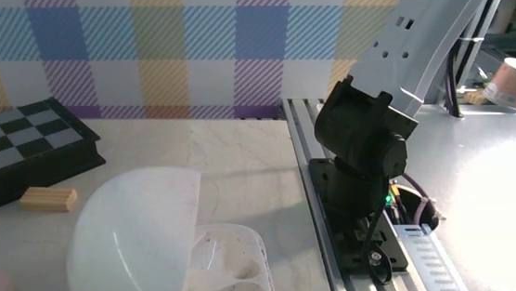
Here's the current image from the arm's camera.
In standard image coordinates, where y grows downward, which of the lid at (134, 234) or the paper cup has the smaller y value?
The paper cup
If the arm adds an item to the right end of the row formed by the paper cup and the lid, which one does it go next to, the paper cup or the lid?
The paper cup
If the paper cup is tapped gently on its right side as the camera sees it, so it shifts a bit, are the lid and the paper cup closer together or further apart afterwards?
Closer together
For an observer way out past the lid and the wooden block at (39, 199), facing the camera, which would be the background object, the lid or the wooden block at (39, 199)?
The lid
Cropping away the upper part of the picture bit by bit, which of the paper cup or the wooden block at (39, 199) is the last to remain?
The wooden block
